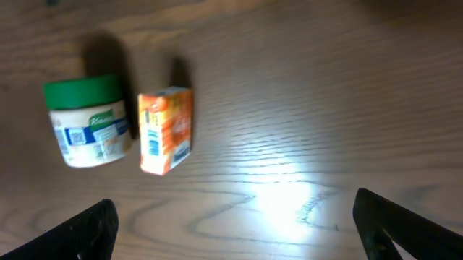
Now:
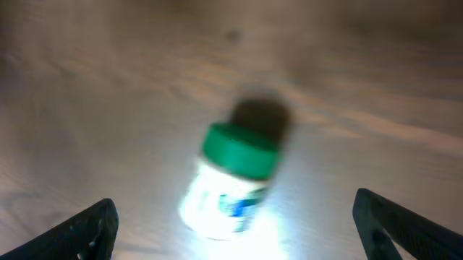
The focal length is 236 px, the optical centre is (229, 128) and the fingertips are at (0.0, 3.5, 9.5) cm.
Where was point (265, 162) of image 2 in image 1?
[96, 86]
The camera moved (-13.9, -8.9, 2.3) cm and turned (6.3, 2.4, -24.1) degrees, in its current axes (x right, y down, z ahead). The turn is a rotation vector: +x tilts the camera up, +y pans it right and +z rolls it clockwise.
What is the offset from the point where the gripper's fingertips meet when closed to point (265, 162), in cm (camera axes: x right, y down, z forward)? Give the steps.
In image 1: (96, 86)
Lens distortion: small
Corrected for the turn = (96, 86) rotated by (-6.3, -2.4, 24.1) degrees = (110, 59)
Disparity in x = 110 - 265 = -155 px
Pixels from centre = 110 - 229 = -119 px
Depth = (focal length × move right - pixels from centre × move ahead) / disparity = (236 × (-13.9) - (-119) × 2.3) / (-155) = (-3280.4 - (-273.7)) / (-155) = -3006.7 / (-155) = 19.4 cm
Right of the camera = (x - centre x) × depth / focal length = (265 - 229) × 19.4 / 236 = 3.0 cm
Down from the camera = (y - centre y) × depth / focal length = (162 - 128) × 19.4 / 236 = 2.8 cm
Offset = (right, down, depth) - fingertips = (3.0, 2.8, 19.4) - (0.0, 3.5, 9.5) = (3.0, -0.7, 9.9) cm
Between the fingers? no
